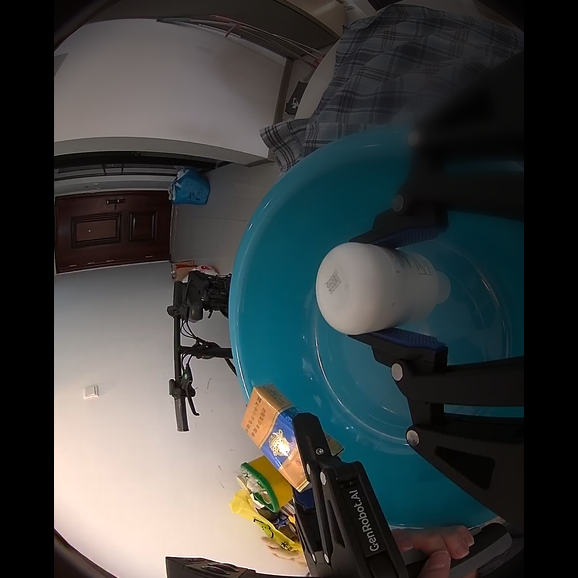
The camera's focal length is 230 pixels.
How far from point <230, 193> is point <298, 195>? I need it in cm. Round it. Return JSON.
{"estimate_cm": 195}

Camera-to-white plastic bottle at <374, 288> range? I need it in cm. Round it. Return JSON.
{"estimate_cm": 8}

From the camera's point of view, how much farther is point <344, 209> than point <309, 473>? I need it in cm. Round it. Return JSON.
{"estimate_cm": 9}

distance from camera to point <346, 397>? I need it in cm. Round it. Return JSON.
{"estimate_cm": 25}

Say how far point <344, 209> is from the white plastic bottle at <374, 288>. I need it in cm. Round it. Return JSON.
{"estimate_cm": 12}

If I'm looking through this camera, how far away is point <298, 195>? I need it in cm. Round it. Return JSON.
{"estimate_cm": 17}

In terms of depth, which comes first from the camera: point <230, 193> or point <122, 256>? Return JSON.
{"estimate": "point <230, 193>"}

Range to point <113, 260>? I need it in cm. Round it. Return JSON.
{"estimate_cm": 285}

